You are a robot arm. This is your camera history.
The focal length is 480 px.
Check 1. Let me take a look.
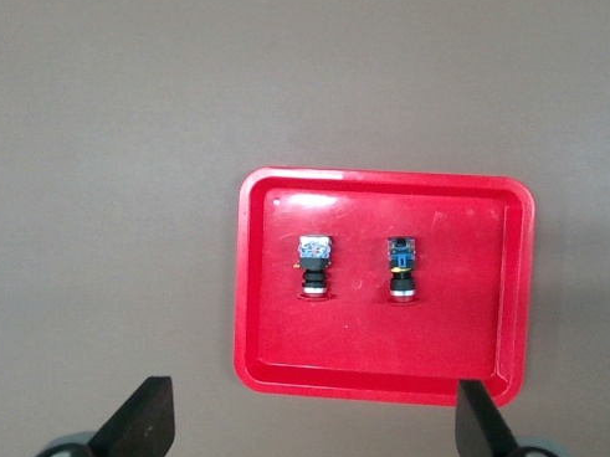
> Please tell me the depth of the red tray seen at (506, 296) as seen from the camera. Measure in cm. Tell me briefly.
54.2 centimeters from the camera.
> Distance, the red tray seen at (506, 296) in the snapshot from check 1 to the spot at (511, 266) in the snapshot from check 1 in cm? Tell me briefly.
I get 3.6 centimeters.
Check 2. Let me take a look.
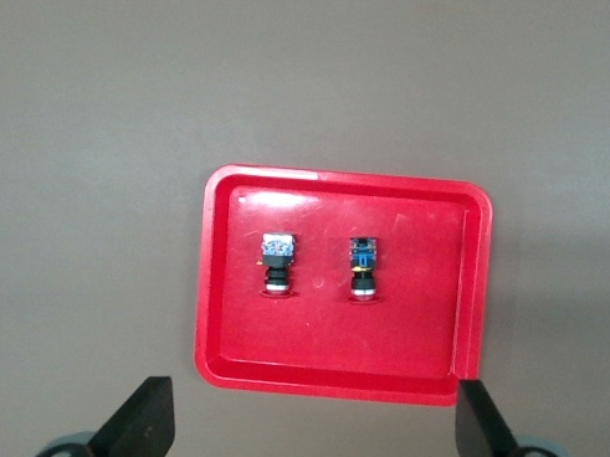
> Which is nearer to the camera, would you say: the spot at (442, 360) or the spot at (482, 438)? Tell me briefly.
It looks like the spot at (482, 438) is nearer.
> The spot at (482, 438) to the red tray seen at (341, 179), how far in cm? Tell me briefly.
It comes to 45.2 centimeters.
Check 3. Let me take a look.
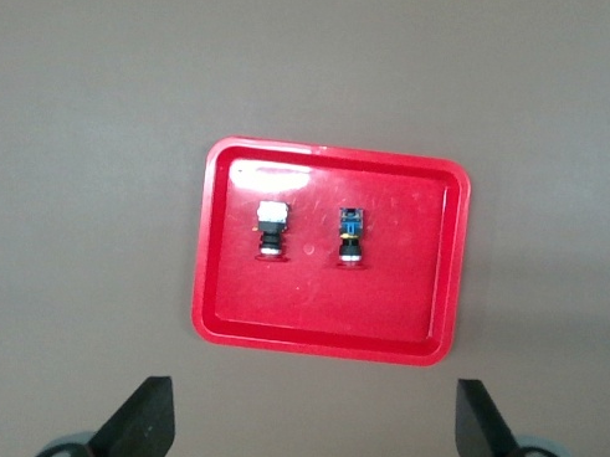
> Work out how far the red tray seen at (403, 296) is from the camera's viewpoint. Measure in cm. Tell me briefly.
Close to 63.2 centimeters.
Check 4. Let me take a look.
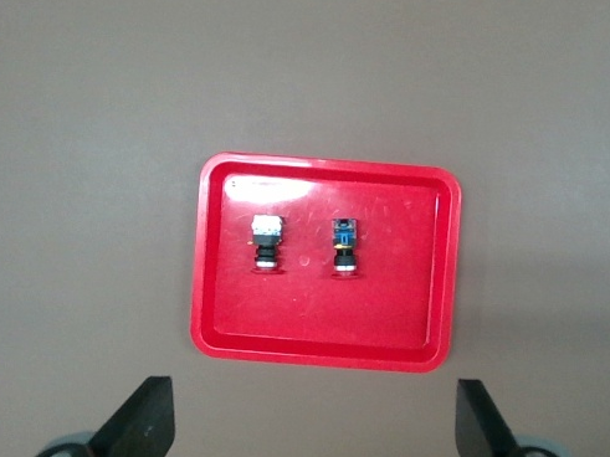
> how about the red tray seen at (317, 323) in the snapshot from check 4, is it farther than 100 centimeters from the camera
no
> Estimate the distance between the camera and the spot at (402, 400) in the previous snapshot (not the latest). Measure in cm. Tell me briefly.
I'd say 64.0 centimeters.
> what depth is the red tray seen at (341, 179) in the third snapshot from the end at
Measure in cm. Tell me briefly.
I'd say 55.6 centimeters.
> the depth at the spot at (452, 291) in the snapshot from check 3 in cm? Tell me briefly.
Approximately 60.0 centimeters.
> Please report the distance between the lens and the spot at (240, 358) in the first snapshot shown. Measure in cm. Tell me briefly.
Estimated at 57.7 centimeters.
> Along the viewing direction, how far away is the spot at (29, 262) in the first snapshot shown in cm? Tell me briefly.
I'd say 63.3 centimeters.
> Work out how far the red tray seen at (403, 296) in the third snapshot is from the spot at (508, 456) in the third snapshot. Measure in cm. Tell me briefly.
roughly 53.3 centimeters
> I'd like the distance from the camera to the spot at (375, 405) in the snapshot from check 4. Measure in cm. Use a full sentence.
The spot at (375, 405) in the snapshot from check 4 sits about 64.6 centimeters away.
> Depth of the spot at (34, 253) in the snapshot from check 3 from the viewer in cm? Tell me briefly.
About 66.6 centimeters from the camera.
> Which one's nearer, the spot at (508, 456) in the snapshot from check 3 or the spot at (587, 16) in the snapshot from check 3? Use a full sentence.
The nearer one is the spot at (508, 456) in the snapshot from check 3.
